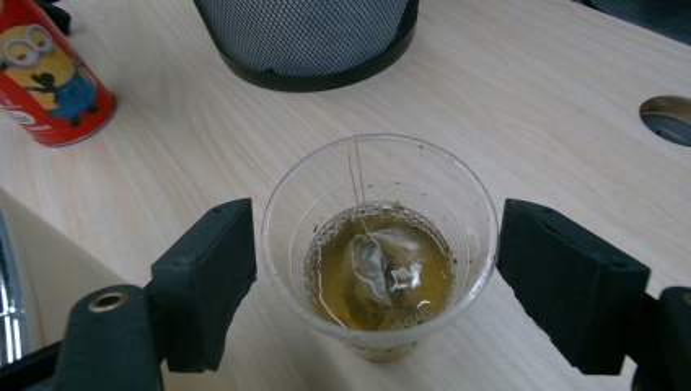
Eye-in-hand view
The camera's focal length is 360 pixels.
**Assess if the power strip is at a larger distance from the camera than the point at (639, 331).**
Not in view.

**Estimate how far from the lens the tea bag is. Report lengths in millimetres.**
142

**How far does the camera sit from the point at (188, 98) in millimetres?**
298

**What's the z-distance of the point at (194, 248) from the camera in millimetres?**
72

